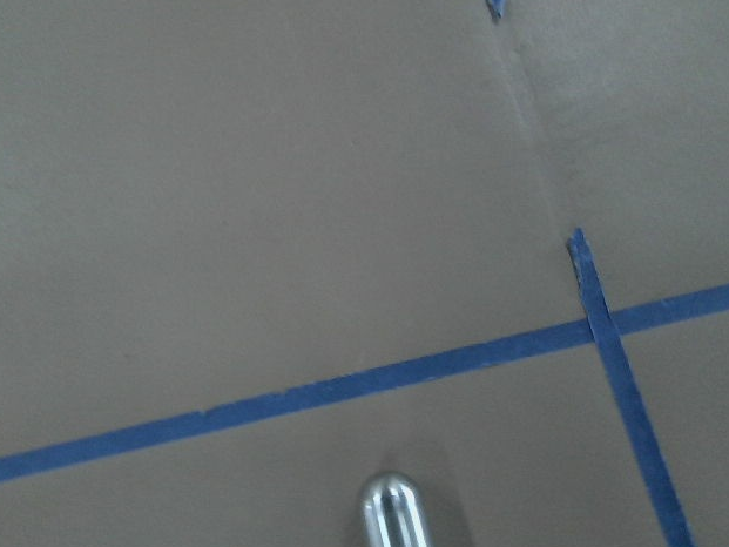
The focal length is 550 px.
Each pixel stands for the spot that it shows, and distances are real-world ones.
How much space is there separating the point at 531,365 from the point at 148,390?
159 millimetres

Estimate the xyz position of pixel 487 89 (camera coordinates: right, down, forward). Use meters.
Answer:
(0.056, -0.084, 0.249)

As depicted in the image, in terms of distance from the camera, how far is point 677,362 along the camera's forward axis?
0.701 ft

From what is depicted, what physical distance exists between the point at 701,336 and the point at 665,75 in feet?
0.381

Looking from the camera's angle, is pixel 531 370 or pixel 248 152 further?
pixel 248 152

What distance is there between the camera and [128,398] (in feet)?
0.756

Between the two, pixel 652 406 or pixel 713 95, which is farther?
pixel 713 95

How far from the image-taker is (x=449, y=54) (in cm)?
25.6

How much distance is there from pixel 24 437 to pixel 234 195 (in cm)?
13.7

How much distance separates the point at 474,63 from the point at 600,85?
57 millimetres

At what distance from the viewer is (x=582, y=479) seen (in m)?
0.207

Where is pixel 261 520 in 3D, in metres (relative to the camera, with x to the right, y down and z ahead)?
(-0.041, 0.097, 0.214)

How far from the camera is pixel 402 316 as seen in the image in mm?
228

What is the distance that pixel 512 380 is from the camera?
0.218m

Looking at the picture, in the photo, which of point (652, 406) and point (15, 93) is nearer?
point (652, 406)

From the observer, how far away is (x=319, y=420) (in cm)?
22.1

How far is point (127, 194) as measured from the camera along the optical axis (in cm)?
25.4

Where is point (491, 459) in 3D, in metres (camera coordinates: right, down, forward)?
(0.049, 0.072, 0.211)

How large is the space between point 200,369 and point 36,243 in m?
0.101

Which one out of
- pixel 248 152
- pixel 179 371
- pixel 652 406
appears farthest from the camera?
pixel 248 152

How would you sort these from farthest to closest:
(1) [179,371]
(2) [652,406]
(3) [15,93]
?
(3) [15,93], (1) [179,371], (2) [652,406]

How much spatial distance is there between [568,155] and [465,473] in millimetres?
141

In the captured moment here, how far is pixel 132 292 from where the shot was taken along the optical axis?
242 mm
